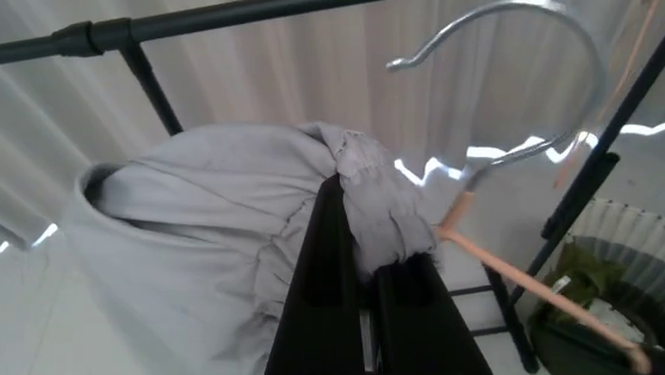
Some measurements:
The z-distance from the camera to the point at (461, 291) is 134.2 centimetres.
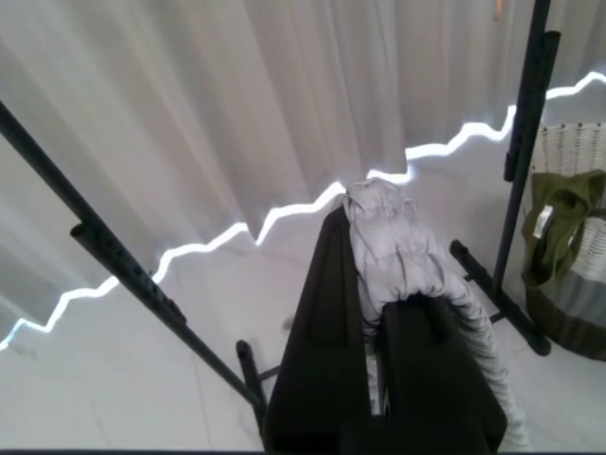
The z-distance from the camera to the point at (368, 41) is 122.3 centimetres.
